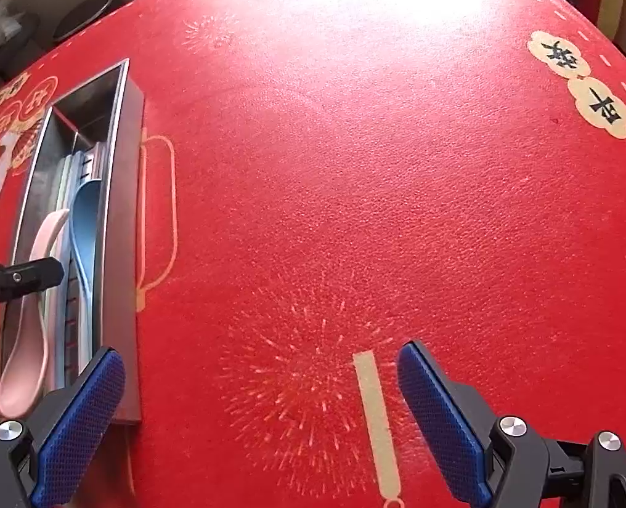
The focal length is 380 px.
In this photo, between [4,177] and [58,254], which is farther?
[4,177]

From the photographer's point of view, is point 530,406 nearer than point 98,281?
Yes

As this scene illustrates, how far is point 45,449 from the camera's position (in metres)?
0.061

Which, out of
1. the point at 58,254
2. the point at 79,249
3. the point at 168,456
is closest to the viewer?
the point at 168,456

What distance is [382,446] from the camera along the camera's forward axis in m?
0.155

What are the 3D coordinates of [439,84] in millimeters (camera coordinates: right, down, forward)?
(88, -112, 229)

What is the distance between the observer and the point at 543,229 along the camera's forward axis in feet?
0.581

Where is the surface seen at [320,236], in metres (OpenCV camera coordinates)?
(0.004, -0.009, 0.203)

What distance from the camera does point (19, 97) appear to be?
393mm

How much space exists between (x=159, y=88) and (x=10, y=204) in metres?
0.194

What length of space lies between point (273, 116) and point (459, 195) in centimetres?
13.2

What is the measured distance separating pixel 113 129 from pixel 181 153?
5.2 cm

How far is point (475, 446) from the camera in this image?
73mm

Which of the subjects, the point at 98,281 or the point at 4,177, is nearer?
the point at 98,281

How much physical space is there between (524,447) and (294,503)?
4.81 inches

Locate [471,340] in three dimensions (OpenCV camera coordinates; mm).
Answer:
(75, 40, 165)

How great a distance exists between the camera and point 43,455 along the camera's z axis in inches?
2.33

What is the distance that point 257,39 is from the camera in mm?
291

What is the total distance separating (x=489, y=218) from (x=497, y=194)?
16 mm

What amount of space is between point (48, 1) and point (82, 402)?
4.496 ft

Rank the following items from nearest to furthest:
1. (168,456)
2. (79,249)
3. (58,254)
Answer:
(168,456) < (79,249) < (58,254)

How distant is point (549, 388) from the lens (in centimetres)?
14.7

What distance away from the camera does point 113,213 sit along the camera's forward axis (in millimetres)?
205
